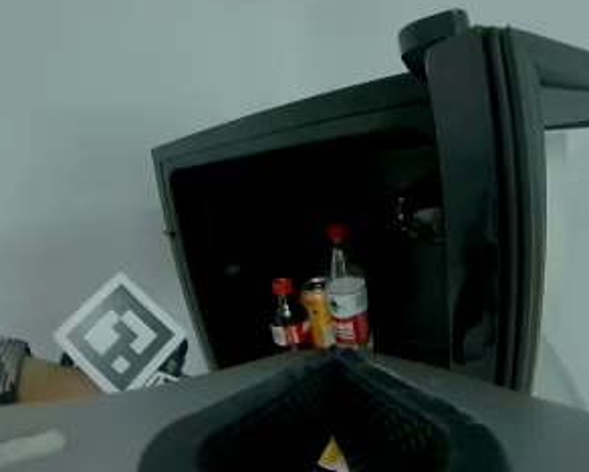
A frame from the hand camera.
Query: Camera-to-open door seen at (519, 202) range? Give it in cm.
Result: 9.6 cm
Query: Camera-to-spot at (345, 269) range? Give it in cm.
Result: 46.1 cm
Query: When you look at this photo, can you tell me which of the two, the spot at (89, 85) or the spot at (337, 265), is positioned farther away from the camera that took it?
Result: The spot at (89, 85)
Query: Which is the more distant of the spot at (325, 23) and the spot at (208, 105)?
Result: The spot at (208, 105)
